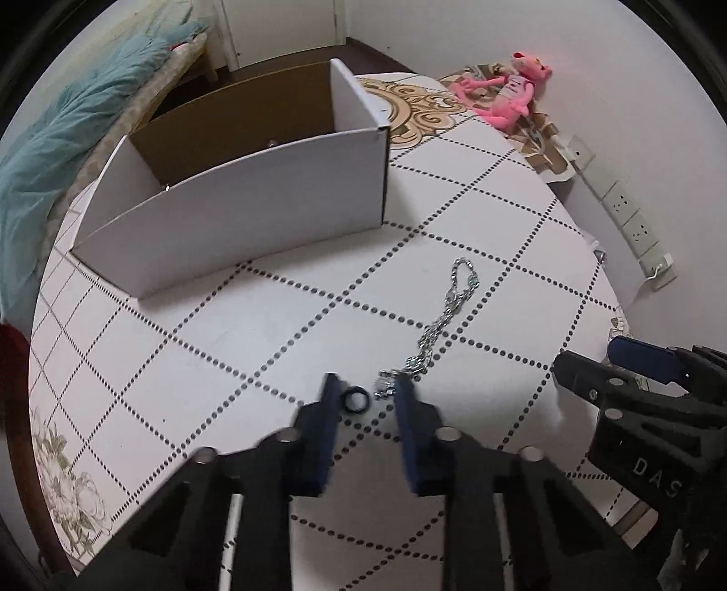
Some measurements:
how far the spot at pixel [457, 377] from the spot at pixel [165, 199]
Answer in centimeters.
Looks like 16 cm.
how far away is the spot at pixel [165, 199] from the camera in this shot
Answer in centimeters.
Maybe 9 cm.
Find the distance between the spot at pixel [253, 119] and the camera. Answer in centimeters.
17 cm.
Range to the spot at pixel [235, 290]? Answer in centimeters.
I'd estimate 15 cm.
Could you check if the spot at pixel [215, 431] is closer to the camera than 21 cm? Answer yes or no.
Yes.
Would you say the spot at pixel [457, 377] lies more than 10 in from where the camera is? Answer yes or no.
No.
